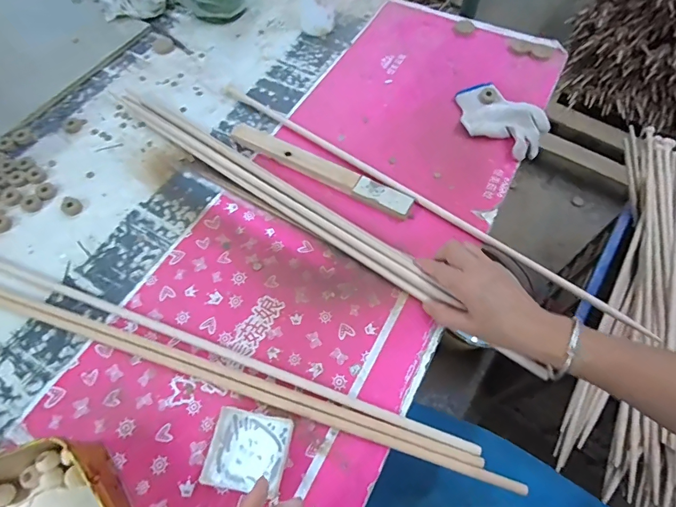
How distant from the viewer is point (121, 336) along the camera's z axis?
468 mm

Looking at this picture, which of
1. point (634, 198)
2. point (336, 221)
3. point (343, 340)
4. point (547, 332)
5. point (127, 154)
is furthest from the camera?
point (634, 198)

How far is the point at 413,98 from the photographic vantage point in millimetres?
669

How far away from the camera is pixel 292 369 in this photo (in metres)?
0.45

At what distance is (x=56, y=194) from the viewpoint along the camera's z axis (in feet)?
1.86

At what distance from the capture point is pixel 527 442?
97.7 cm

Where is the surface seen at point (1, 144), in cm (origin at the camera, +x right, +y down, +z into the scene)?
(-50.9, -16.5, 61.1)

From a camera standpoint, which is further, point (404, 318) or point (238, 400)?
point (404, 318)

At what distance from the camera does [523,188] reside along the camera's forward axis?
1353 millimetres

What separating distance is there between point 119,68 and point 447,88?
56.7 cm

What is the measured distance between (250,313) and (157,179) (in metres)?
0.26

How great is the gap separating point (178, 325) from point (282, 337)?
0.409 feet

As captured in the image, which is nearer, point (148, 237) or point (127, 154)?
point (148, 237)

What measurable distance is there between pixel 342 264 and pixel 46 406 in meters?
0.36

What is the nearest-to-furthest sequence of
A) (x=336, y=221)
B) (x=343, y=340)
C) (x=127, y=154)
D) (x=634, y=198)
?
(x=343, y=340) < (x=336, y=221) < (x=127, y=154) < (x=634, y=198)

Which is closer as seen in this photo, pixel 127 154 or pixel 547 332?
pixel 547 332

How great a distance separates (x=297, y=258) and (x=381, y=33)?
1.595ft

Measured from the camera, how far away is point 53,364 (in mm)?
454

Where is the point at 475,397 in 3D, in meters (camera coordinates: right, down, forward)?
(0.356, 0.374, 1.048)

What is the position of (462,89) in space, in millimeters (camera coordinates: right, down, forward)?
(209, -275, 679)

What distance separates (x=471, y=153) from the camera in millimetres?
610

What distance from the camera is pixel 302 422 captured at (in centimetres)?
42.4

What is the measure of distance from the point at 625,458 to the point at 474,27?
75.4cm
